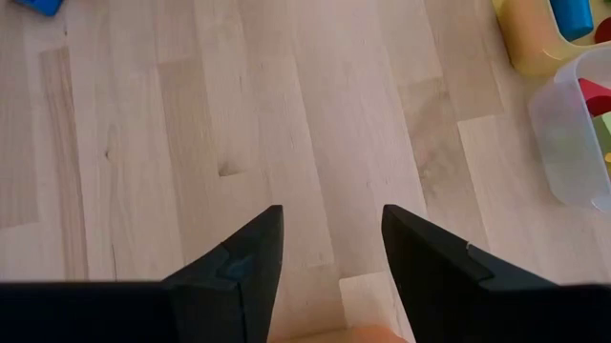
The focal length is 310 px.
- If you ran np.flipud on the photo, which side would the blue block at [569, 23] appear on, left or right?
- right
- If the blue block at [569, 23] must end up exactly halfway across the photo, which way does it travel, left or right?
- left
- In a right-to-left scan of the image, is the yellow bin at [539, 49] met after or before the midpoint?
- before
